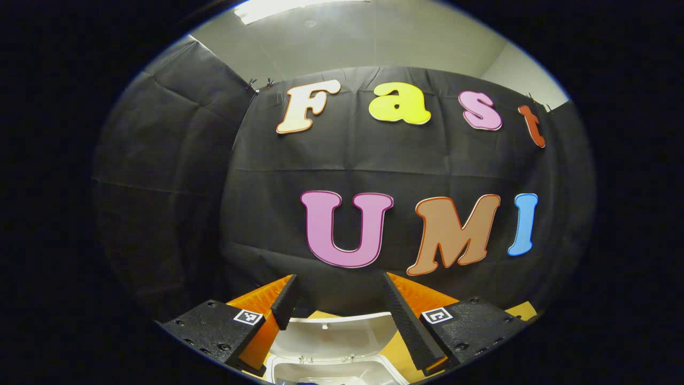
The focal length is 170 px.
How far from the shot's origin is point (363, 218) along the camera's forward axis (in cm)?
52.2

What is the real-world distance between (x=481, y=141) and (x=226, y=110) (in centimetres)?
101.6

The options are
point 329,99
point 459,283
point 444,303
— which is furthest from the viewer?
point 329,99

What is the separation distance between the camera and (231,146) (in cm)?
62.9

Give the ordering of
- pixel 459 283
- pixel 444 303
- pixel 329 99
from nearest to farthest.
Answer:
1. pixel 444 303
2. pixel 459 283
3. pixel 329 99

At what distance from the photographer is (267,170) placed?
2.066ft

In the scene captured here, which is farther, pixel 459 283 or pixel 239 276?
pixel 239 276

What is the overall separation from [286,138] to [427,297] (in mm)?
689

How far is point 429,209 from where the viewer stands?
439mm

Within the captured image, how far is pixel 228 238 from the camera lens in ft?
2.009

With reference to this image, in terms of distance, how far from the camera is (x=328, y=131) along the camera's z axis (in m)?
0.574

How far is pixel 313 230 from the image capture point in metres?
0.571

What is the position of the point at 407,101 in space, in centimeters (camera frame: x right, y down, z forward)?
(24.1, -38.7, 49.9)

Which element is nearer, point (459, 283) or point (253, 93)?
point (459, 283)

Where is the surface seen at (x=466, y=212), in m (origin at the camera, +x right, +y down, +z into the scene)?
(0.388, 0.063, 0.420)

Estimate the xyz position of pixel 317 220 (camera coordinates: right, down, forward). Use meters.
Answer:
(-0.083, 0.101, 0.568)

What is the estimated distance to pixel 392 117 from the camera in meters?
0.515

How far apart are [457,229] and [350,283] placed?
0.422 m

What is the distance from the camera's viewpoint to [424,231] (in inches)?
17.73

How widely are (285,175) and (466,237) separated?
2.246 feet

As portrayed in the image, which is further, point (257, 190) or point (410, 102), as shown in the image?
point (257, 190)

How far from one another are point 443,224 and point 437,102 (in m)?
0.489

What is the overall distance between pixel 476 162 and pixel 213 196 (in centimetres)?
99.9
